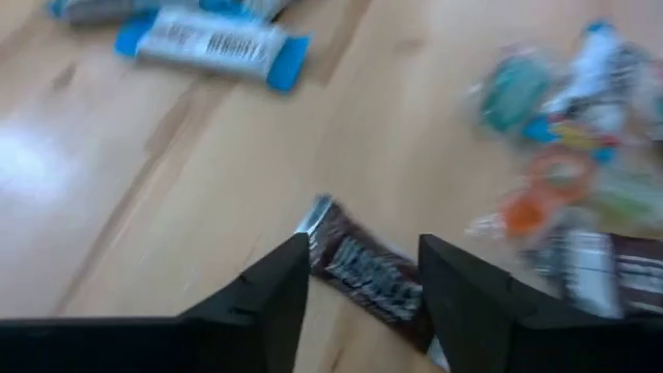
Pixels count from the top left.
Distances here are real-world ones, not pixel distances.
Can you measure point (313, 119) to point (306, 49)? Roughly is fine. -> about 4 cm
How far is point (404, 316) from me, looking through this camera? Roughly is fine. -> about 12 cm
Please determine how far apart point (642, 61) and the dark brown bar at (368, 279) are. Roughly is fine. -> about 17 cm
